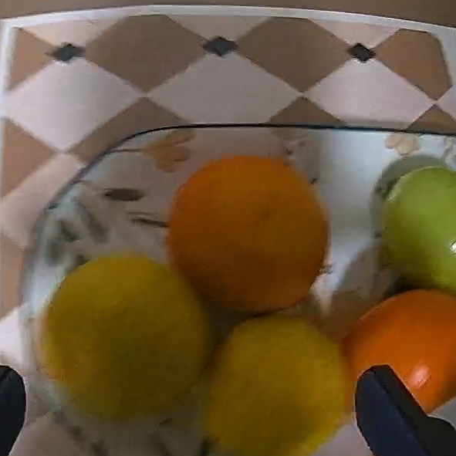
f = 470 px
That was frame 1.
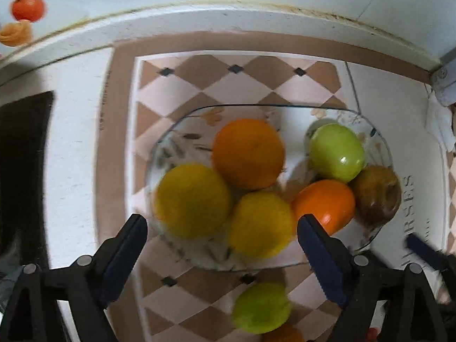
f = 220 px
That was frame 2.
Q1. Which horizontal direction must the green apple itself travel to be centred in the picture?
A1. left

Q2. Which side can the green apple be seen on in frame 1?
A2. right

